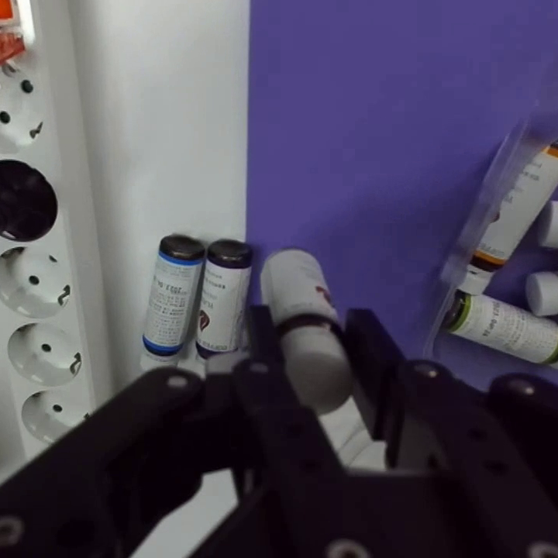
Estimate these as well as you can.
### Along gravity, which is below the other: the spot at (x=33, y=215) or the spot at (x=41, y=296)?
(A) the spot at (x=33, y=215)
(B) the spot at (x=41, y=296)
(B) the spot at (x=41, y=296)

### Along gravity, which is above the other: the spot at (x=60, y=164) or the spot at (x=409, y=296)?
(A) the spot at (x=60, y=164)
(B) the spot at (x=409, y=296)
(A) the spot at (x=60, y=164)

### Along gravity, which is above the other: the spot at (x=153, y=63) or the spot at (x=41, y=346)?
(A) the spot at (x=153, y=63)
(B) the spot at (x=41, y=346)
(B) the spot at (x=41, y=346)

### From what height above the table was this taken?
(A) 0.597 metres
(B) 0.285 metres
(B) 0.285 metres

